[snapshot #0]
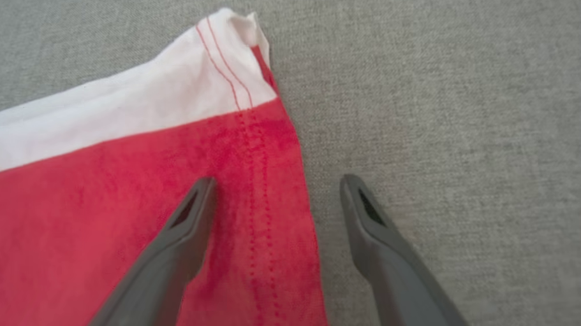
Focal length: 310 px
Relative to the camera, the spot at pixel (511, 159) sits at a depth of nine centimetres.
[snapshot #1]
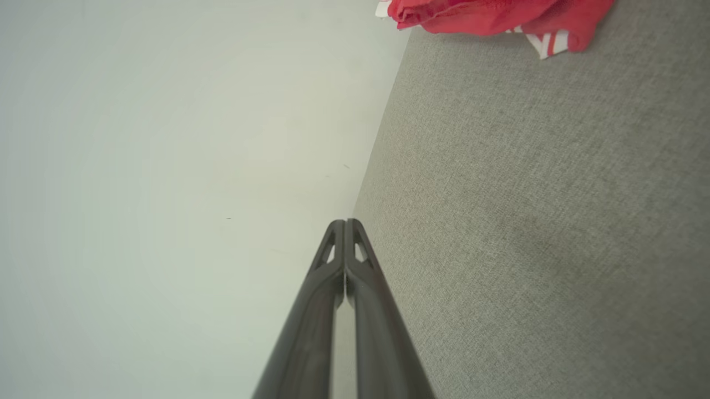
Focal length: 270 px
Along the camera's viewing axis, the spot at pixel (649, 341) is ten centimetres out.
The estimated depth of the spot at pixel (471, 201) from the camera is twenty centimetres.
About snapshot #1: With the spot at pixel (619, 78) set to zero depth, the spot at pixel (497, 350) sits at four centimetres.
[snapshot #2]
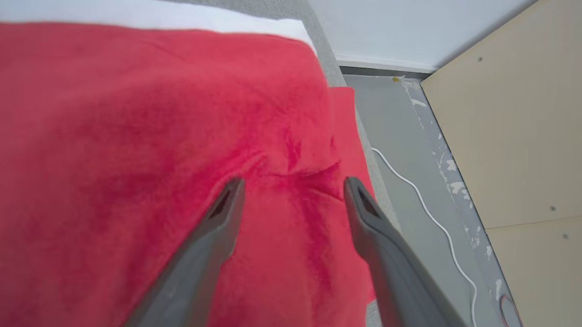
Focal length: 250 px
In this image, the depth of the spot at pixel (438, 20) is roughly sixty-three centimetres.
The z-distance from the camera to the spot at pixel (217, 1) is twenty-two centimetres.
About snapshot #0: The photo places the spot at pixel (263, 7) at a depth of twelve centimetres.
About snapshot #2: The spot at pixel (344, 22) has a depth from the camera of fifty-seven centimetres.
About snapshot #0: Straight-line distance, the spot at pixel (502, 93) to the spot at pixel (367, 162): four centimetres.
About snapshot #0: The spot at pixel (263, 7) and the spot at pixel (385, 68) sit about six centimetres from each other.
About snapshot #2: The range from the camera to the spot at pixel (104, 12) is sixteen centimetres.
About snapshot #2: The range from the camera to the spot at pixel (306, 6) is twenty-eight centimetres.
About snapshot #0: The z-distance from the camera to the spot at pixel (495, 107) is nine centimetres.
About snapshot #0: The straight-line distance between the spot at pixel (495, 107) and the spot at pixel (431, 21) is four centimetres.
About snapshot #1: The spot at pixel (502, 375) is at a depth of sixteen centimetres.
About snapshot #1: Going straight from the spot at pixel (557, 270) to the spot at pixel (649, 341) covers five centimetres.
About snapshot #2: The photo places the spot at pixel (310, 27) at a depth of twenty-seven centimetres.
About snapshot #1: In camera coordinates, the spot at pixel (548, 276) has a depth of fourteen centimetres.
